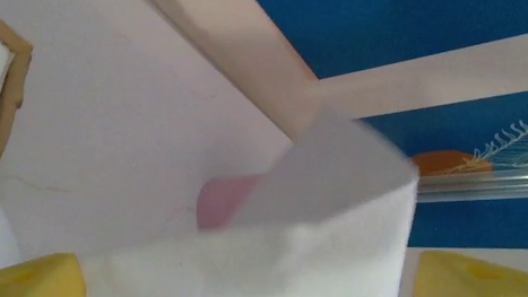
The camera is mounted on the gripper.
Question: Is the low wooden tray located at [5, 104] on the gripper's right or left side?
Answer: Left

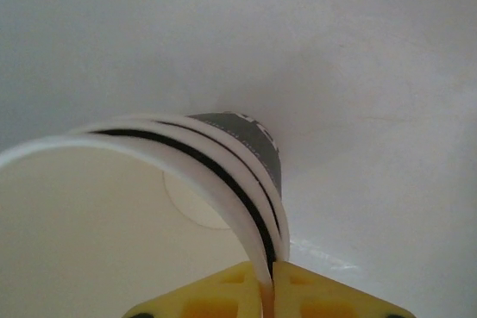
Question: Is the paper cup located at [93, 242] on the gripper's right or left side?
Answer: Left

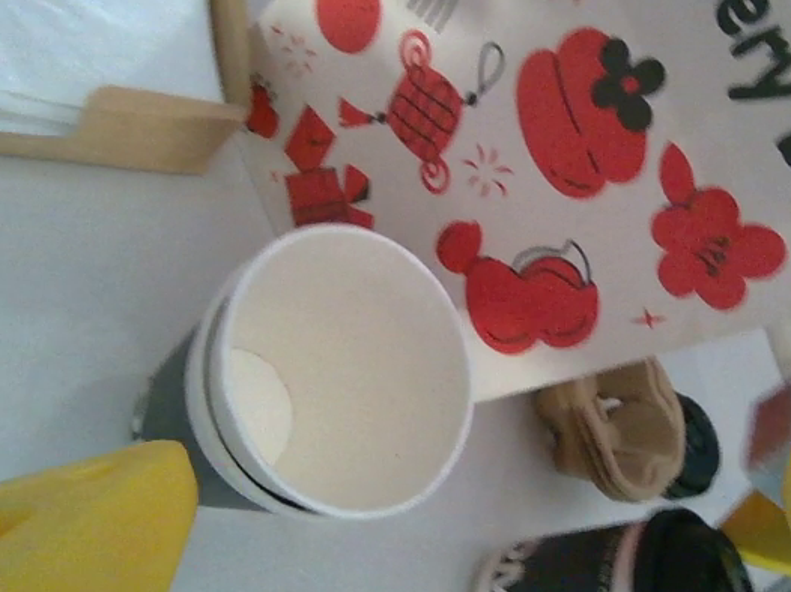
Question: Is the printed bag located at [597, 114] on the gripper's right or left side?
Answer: Right

